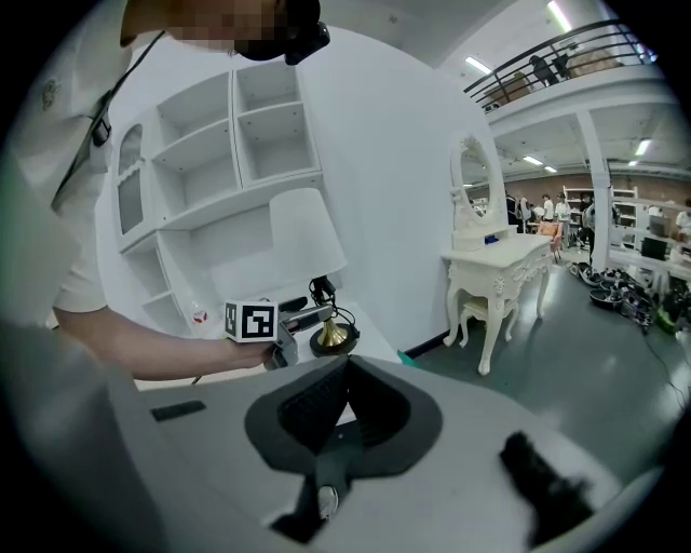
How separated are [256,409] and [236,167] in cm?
70.8

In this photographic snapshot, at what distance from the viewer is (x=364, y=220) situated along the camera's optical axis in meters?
0.86

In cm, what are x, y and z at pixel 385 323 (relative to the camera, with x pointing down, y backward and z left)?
(32.3, -104.3, -25.6)

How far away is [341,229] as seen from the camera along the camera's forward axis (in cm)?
83.7

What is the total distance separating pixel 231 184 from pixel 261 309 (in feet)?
2.61

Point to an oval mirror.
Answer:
[473,184]

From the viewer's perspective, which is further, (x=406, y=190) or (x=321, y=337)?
(x=406, y=190)

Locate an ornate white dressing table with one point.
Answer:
(502, 265)

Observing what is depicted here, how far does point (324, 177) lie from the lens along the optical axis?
21.39 inches

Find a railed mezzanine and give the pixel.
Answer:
[561,61]

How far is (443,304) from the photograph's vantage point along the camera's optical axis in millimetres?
1153

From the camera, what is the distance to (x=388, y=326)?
3.460 feet

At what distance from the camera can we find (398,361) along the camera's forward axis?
0.34 meters

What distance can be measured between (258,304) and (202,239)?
79.3cm

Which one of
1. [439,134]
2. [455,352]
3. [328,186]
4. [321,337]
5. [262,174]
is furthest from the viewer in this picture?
[455,352]

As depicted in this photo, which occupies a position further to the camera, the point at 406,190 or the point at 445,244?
the point at 445,244

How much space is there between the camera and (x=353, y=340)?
0.41 metres

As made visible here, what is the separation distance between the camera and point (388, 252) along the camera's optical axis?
3.061 feet

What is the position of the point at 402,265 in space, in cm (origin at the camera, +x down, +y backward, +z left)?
(-6.1, -97.6, -33.8)

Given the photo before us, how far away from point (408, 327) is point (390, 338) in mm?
157
